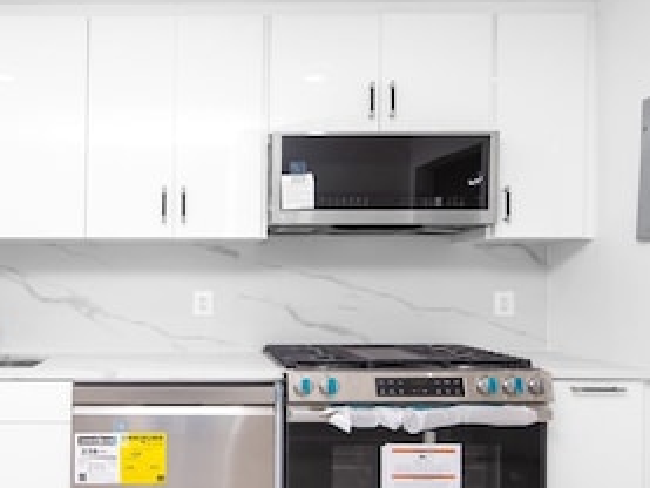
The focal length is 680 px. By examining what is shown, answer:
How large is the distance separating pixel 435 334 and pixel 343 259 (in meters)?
0.52

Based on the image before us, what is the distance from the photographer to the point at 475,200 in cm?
267

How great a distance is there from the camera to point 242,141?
2.62m

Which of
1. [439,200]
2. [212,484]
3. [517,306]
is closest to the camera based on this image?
[212,484]

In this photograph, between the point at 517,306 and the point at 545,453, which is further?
the point at 517,306

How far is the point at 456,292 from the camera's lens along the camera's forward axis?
10.2ft

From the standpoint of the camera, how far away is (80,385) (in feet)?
7.16

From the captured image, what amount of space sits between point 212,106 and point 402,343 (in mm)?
1296

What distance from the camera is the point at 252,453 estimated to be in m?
2.25

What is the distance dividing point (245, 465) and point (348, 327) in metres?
0.93

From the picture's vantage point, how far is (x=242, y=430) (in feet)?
7.39

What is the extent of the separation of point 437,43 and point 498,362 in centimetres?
123

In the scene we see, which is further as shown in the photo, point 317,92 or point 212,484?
point 317,92

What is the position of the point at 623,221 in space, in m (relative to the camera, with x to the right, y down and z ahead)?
(1.06, -0.07, 2.74)

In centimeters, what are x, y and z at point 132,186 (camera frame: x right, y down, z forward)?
(-75, -22, 253)

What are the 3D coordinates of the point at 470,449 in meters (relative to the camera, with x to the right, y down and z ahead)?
(0.47, 0.70, 2.37)

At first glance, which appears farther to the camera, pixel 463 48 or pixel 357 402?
pixel 463 48

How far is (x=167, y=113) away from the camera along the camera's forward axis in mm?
2573

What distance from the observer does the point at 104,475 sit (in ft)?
7.09

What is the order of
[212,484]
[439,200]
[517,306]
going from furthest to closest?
1. [517,306]
2. [439,200]
3. [212,484]

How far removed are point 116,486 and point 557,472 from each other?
5.03ft

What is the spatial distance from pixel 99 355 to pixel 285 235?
3.06ft

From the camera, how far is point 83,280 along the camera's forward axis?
281 centimetres
